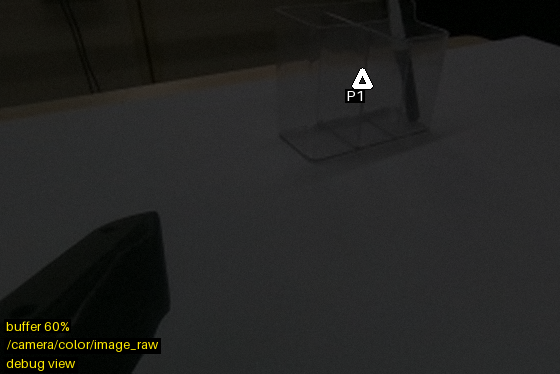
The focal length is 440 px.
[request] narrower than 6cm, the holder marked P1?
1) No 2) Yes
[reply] 1
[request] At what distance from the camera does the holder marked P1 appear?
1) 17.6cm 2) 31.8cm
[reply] 2
